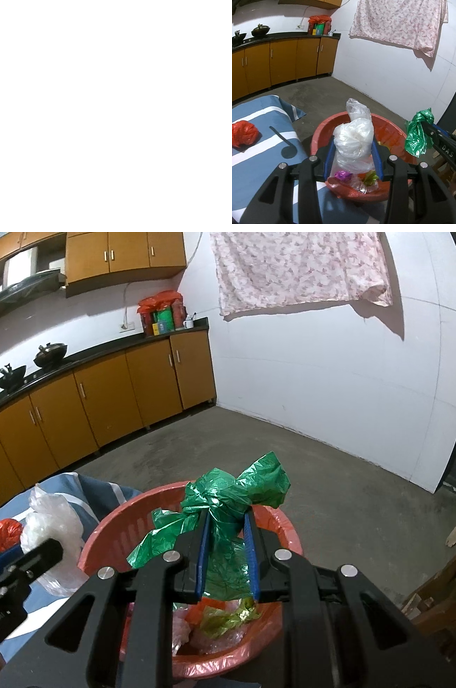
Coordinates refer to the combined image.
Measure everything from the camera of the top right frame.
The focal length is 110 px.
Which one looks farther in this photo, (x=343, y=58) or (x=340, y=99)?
(x=343, y=58)

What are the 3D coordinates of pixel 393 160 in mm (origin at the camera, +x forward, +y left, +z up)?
(68, -37, -37)

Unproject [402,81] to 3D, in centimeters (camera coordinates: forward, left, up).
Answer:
(109.7, -68.9, 36.8)

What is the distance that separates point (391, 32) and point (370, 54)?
0.441 m

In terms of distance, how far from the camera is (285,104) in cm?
46.6

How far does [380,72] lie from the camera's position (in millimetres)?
1262

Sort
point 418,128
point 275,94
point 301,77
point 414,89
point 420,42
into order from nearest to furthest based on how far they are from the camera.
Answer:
point 418,128 < point 420,42 < point 414,89 < point 275,94 < point 301,77

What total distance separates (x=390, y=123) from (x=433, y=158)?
1025mm

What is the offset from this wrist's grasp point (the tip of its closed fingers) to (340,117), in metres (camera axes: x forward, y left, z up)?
(0.192, 0.022, 0.018)

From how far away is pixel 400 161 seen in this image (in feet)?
0.215

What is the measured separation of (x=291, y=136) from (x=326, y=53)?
173.2cm

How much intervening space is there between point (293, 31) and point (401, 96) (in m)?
2.089

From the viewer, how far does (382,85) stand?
1.310 m

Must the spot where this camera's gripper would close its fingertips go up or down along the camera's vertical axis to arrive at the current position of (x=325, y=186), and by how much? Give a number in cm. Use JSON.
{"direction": "down", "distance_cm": 9.7}

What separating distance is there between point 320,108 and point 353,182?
98.4cm

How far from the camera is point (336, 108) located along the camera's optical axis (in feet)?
3.930

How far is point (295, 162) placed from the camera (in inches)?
6.79

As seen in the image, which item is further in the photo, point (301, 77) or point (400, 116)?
point (301, 77)

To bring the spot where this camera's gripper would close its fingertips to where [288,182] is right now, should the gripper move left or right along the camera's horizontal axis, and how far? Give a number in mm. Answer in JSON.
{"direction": "left", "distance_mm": 52}

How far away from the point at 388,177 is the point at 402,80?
1295mm

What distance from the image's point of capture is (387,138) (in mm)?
339

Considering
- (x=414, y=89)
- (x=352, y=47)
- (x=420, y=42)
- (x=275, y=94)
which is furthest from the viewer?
(x=352, y=47)

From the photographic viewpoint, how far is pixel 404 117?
1.224 metres

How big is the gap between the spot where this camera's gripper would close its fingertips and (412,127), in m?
0.106

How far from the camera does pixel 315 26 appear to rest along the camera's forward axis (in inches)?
56.36

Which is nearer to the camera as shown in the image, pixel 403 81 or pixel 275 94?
pixel 403 81

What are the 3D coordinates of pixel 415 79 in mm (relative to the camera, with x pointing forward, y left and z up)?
(959, -804, 380)
